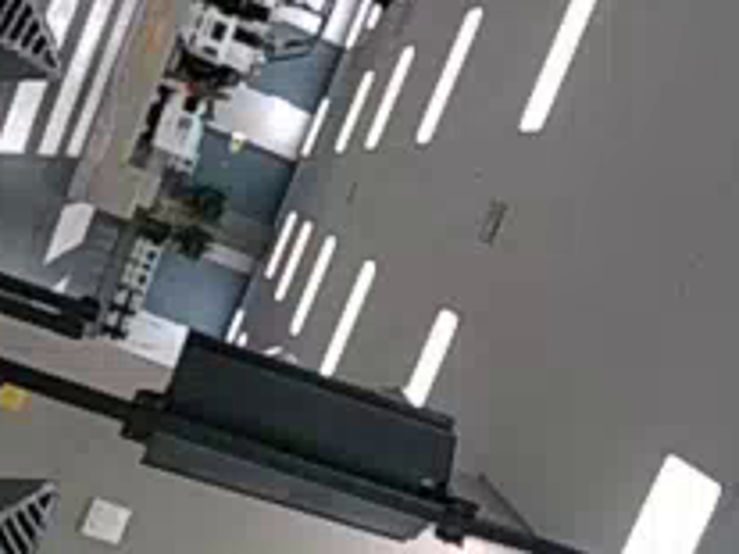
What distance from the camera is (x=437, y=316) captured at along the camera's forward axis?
4656 millimetres

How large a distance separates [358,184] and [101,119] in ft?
8.597

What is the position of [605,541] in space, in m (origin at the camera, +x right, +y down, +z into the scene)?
(0.753, 0.851, 2.512)

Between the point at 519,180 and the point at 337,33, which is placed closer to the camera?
the point at 519,180

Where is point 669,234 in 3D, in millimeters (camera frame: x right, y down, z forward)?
(1066, -153, 2808)

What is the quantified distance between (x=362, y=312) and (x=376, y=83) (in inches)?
121.77

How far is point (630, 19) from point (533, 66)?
0.999m

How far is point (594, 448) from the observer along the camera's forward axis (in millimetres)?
2754

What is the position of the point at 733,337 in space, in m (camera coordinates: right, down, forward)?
(1.070, 0.180, 2.324)

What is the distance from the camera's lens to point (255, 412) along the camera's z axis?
5.624 feet

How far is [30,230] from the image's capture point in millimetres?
4964

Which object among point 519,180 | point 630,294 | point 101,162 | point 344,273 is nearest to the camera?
point 630,294

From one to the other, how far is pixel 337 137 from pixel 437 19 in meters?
1.971

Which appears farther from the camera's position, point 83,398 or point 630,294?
point 630,294

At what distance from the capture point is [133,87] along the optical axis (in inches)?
235.58

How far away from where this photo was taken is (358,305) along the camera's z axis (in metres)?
6.215

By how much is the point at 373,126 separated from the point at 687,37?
4.792m

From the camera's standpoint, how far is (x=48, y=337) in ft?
8.010

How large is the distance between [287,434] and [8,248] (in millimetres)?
3495

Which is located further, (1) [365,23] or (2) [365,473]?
(1) [365,23]

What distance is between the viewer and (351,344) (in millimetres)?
6046

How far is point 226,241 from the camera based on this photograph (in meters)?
9.080

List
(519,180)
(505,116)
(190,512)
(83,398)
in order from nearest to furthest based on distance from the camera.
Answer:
(83,398) → (190,512) → (519,180) → (505,116)
